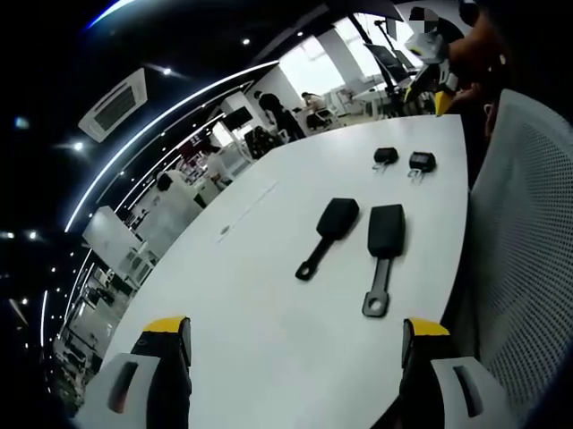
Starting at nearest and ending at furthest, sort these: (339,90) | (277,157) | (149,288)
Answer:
(149,288), (277,157), (339,90)

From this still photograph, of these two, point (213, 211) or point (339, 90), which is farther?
point (339, 90)

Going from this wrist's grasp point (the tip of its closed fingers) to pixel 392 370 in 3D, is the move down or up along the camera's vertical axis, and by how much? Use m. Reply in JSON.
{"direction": "down", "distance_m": 0.080}

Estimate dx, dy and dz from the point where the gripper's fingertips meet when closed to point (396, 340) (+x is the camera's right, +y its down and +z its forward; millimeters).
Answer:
(100, 56, 34)

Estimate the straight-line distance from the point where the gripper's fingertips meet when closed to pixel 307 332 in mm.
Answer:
121

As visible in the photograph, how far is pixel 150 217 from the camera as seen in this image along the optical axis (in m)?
1.05

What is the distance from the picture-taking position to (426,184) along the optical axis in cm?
27.3

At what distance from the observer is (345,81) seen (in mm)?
3118

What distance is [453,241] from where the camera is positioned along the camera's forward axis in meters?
0.18

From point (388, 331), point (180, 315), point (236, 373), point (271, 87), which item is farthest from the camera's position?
point (271, 87)

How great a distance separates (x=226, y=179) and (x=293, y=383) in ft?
9.71

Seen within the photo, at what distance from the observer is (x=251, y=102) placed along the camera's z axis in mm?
5251

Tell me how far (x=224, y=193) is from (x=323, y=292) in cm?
96.1

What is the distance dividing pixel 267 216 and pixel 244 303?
0.25m

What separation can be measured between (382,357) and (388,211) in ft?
0.62

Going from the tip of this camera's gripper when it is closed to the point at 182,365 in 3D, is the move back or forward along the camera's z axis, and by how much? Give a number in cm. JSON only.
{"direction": "back", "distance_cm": 5.9}

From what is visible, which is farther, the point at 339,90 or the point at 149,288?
the point at 339,90

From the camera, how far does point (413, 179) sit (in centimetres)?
30.1

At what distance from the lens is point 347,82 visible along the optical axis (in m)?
3.09

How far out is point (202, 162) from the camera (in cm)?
312.7

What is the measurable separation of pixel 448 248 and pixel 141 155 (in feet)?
22.23

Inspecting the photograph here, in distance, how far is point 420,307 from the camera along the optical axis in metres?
0.16

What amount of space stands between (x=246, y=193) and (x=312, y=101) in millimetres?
3960

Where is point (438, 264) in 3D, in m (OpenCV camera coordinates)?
(0.171, 0.042, 0.178)

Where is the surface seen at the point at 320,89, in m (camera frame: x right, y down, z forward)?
(0.632, -3.488, 3.777)

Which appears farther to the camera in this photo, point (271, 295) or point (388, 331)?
point (271, 295)

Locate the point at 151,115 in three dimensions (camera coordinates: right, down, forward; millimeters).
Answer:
(-3435, -2713, 2922)
